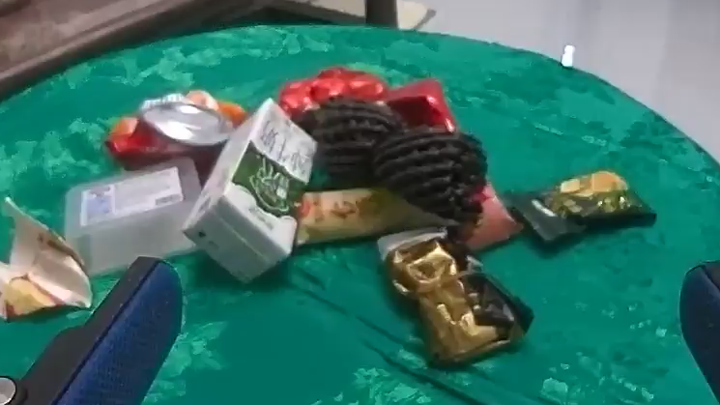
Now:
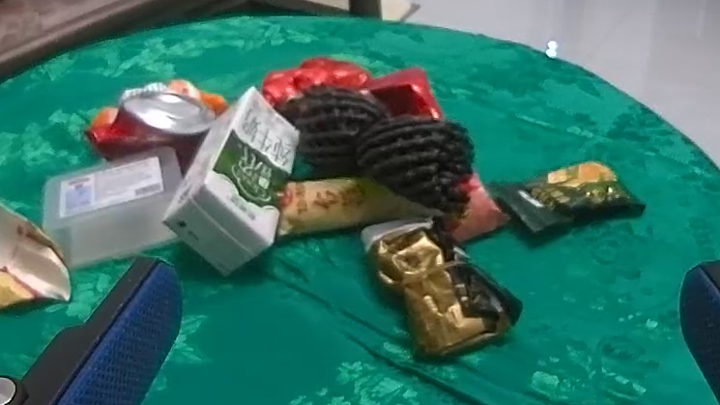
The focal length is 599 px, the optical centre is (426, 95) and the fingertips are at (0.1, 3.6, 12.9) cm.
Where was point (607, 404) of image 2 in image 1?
out of view
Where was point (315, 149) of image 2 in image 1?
[332, 159]
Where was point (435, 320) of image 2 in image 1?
[448, 328]
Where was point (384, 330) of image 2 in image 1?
[399, 337]
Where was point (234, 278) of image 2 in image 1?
[253, 286]
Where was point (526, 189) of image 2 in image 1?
[539, 199]
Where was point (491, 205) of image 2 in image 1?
[504, 214]
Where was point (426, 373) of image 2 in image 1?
[440, 380]
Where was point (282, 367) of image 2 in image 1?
[300, 373]
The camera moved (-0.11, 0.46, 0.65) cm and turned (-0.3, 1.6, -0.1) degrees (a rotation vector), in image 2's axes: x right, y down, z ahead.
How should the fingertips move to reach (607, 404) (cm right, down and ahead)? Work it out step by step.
Match in image 1: out of view, so can't triangulate
Depth by eye ≈ 21.7 cm
Right of the camera ≈ 7.5 cm
Down from the camera ≈ 12.8 cm
From the fingertips = (right, down, depth) - fingertips = (7.5, 12.8, 21.7) - (0.1, 3.6, 12.9) = (7.4, 9.2, 8.8) cm
Between the fingers? no
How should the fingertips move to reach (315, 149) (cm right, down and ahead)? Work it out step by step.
Match in image 1: (332, 159)
Lens distortion: small
Without the rotation = (332, 159) rotated by (0.3, -1.6, 0.1) degrees = (315, 156)
Parallax in y = 156 - 149 = 7 px, too small to triangulate
Depth by eye ≈ 35.0 cm
Right of the camera = (x - centre x) × depth / focal length = (315 - 426) × 35.0 / 599 = -6.5 cm
Down from the camera = (y - centre y) × depth / focal length = (149 - 95) × 35.0 / 599 = 3.2 cm
From the fingertips = (right, down, depth) - fingertips = (-6.5, 3.2, 35.0) - (0.1, 3.6, 12.9) = (-6.6, -0.4, 22.1) cm
Between the fingers? no
